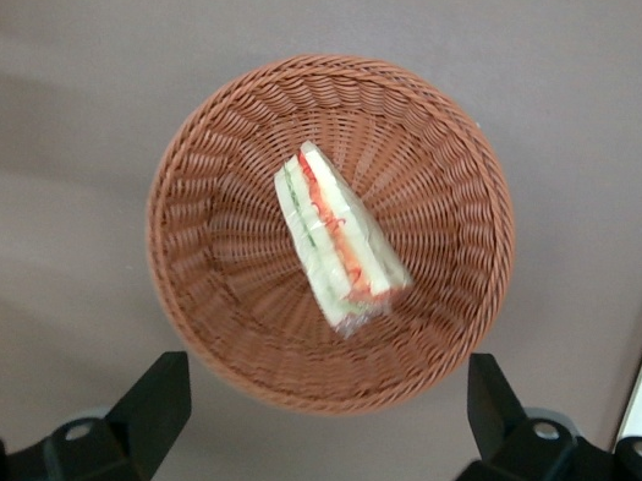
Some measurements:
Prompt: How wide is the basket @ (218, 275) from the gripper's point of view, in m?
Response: I'd say 0.289 metres.

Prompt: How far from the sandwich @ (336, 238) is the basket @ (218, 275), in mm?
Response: ~153 millimetres

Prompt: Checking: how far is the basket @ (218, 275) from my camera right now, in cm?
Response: The basket @ (218, 275) sits about 42.4 centimetres away.

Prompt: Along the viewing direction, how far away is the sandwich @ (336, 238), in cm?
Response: That's 32.9 centimetres.

